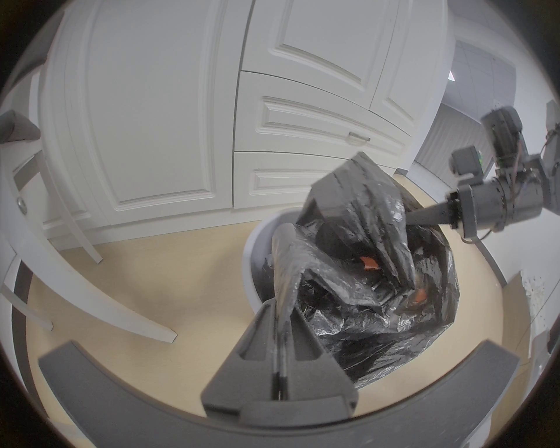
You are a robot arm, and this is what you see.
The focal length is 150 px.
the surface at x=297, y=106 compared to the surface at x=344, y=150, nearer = The surface at x=297, y=106
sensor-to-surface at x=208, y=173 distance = 35.0 cm
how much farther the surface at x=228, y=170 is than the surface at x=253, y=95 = 10.7 cm
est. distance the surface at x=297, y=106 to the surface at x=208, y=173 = 27.5 cm
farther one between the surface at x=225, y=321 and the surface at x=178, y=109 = The surface at x=225, y=321
